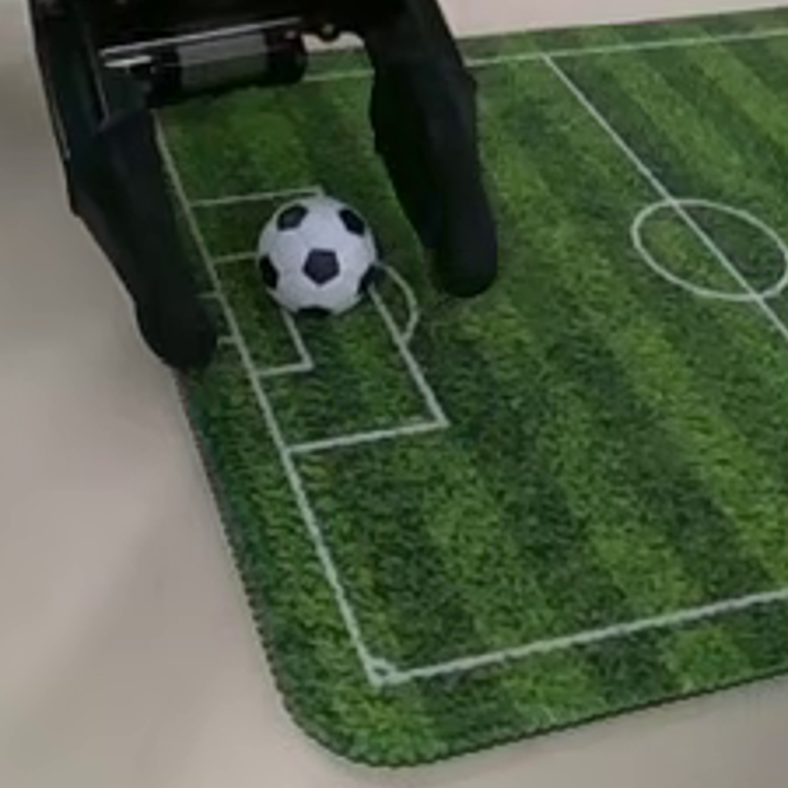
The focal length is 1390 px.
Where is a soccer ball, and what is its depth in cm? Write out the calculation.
Location: (316, 250)
Edge pixels: (274, 215), (359, 299)
Span in pixels = sqrt((359 - 274)^2 + (299 - 215)^2) = 120 px
Physical span: about 2.3 cm
Depth = focal length * physical span / span in pixels = 1390 * 2.3 / 120 = 26.6 cm
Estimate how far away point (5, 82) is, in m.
0.34
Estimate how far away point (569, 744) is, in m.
0.20
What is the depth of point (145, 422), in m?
0.25
